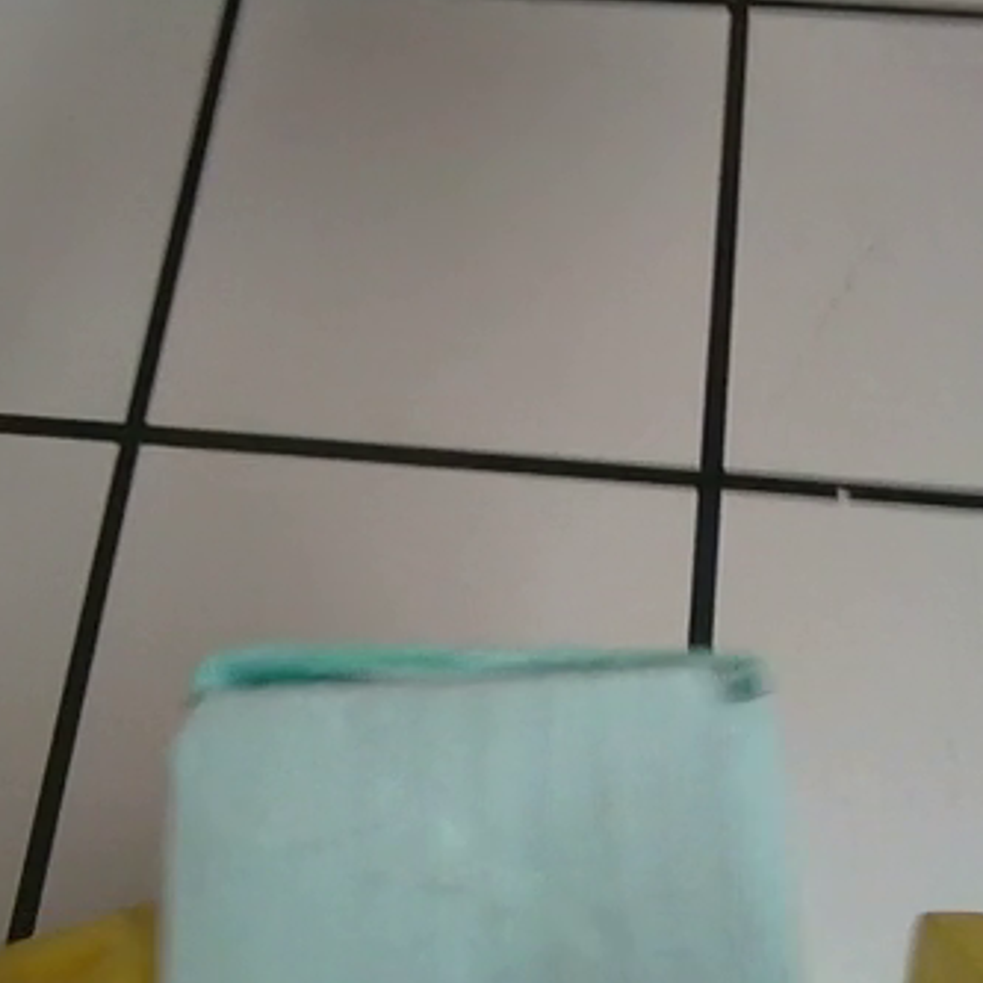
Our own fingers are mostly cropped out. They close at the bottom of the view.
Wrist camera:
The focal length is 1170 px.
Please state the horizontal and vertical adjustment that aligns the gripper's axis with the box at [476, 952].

0.6 centimeters left and 1.2 centimeters up.

